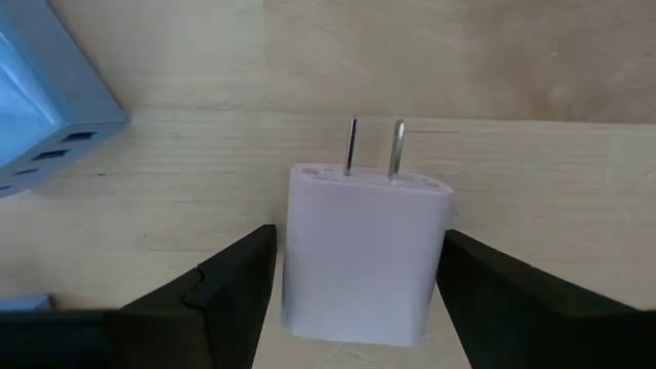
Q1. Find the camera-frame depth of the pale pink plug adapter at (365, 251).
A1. 8.5 cm

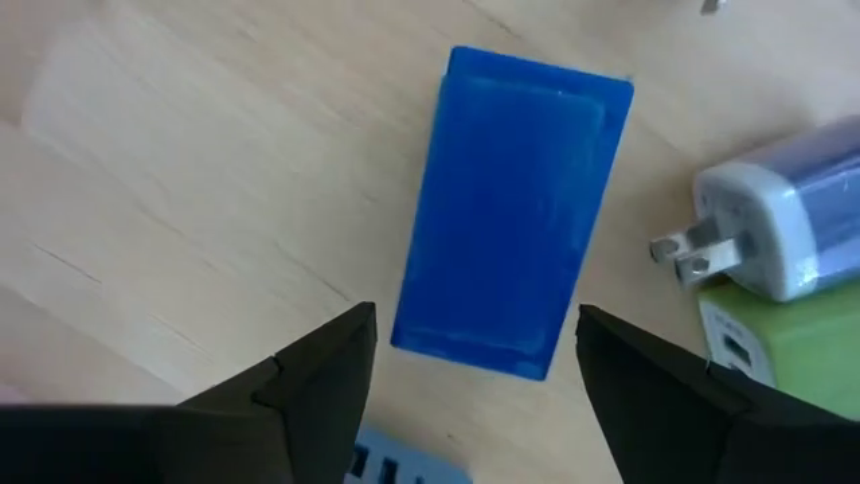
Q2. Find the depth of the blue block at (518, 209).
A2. 8.4 cm

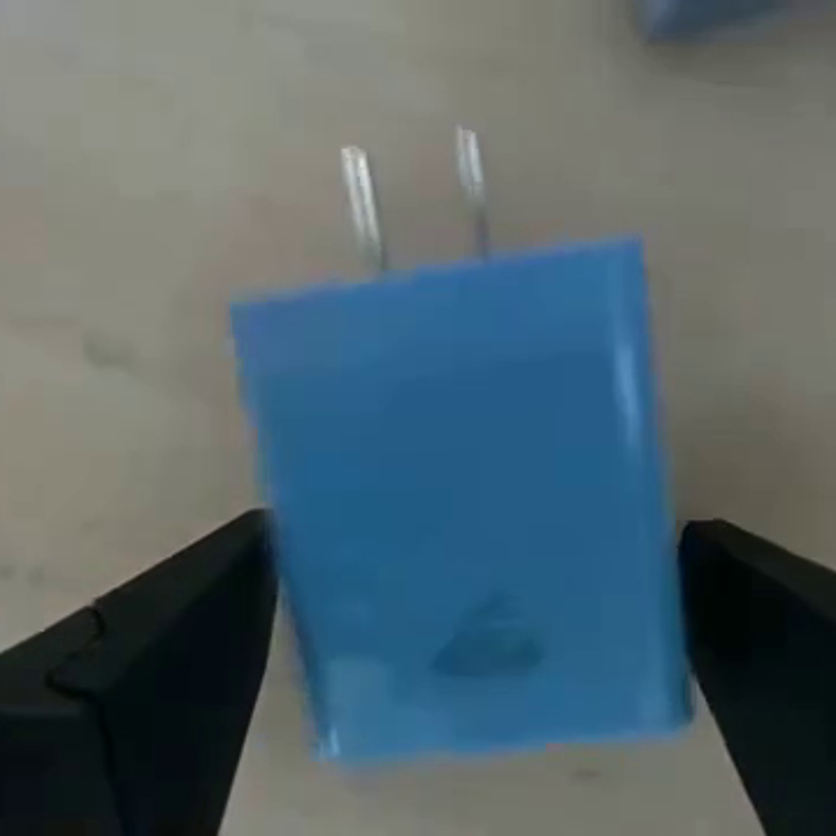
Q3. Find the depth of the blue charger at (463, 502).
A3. 8.9 cm

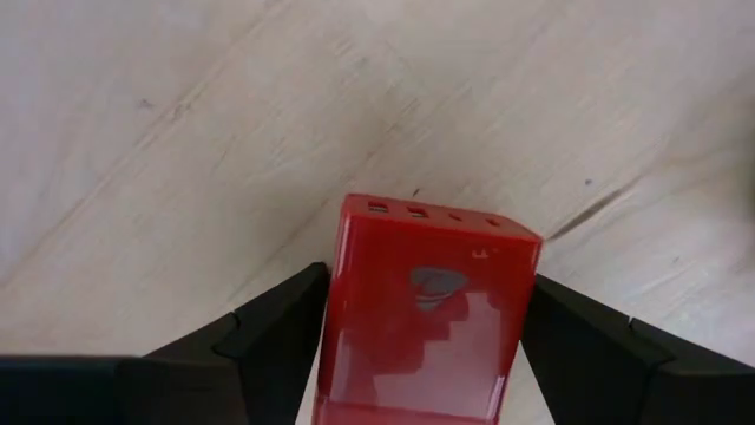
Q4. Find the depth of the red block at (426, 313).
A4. 8.4 cm

